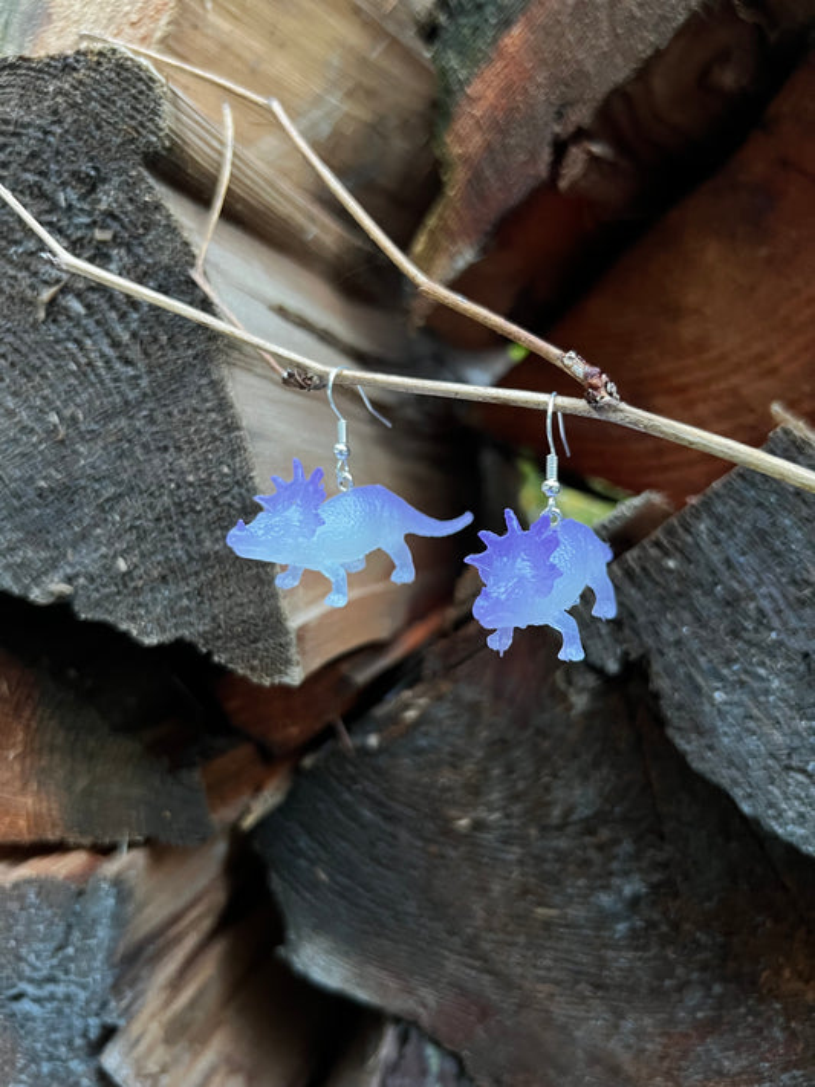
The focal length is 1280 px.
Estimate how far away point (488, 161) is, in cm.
29.7
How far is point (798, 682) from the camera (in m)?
0.262
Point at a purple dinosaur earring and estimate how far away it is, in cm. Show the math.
Position in the image: (542, 571)
Endpoints: (502, 653), (554, 393)
Apparent span = sqrt((554 - 502)**2 + (653 - 393)**2) = 265 px
Actual span ~ 5.2 cm
Distance = focal length * actual span / apparent span = 1280 * 5.2 / 265 = 25.1 cm
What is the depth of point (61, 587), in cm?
28.7
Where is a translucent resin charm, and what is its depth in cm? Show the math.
Position in the image: (334, 531)
Endpoints: (233, 531), (462, 528)
Apparent span = sqrt((462 - 233)**2 + (531 - 528)**2) = 229 px
Actual span ~ 4.7 cm
Distance = focal length * actual span / apparent span = 1280 * 4.7 / 229 = 26.3 cm
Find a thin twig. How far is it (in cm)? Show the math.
Position in the image: (393, 254)
Endpoints: (86, 34), (613, 401)
Apparent span = sqrt((613 - 86)**2 + (401 - 34)**2) = 642 px
Actual span ~ 12.3 cm
Distance = focal length * actual span / apparent span = 1280 * 12.3 / 642 = 24.5 cm
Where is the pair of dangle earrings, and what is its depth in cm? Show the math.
Position in the image: (386, 526)
Endpoints: (257, 502), (612, 587)
Apparent span = sqrt((612 - 257)**2 + (587 - 502)**2) = 365 px
Actual span ~ 7.3 cm
Distance = focal length * actual span / apparent span = 1280 * 7.3 / 365 = 25.6 cm
